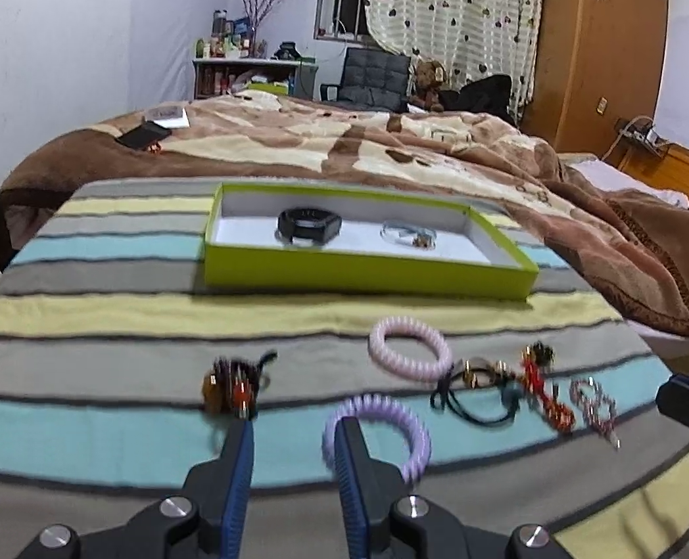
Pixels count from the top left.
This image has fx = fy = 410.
[request] Estimate how far the red knotted charm at pixel (x=537, y=392) lies from the silver coil at pixel (x=405, y=232) in the physical scene. Roughly is fine. Don't use digits.
[reply] Nine inches
[request] Estimate how far the lime-green tray at pixel (x=366, y=274) lies from the phone at pixel (x=144, y=138) in the physical scene. Roughly is fine. Don't use digits.
[reply] Thirty-one inches
[request] Estimate how far the brown blanket at pixel (x=427, y=163) lies from the spot at pixel (x=46, y=408) in the physical scene. Roughly is fine. Don't use digits.
[reply] Thirty-eight inches
[request] Estimate how far the spot at pixel (x=629, y=263) lies from the spot at pixel (x=567, y=487) in the physical scene. Roughly is fine. Don't use digits.
[reply] Twenty-eight inches
[request] Estimate how far the spot at pixel (x=241, y=66) lies from the spot at pixel (x=519, y=100) in the physical scene. Roughly is fine. Don't use digits.
[reply] Seventy-four inches
